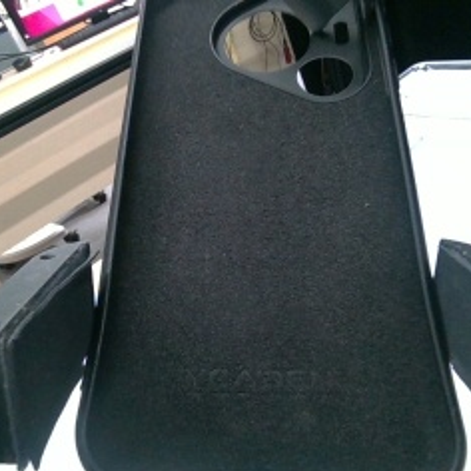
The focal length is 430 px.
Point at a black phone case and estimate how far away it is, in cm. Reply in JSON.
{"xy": [268, 374], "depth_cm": 8.2}
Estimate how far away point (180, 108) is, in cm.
11.3
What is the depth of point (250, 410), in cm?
7.9
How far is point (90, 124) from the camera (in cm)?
139.2
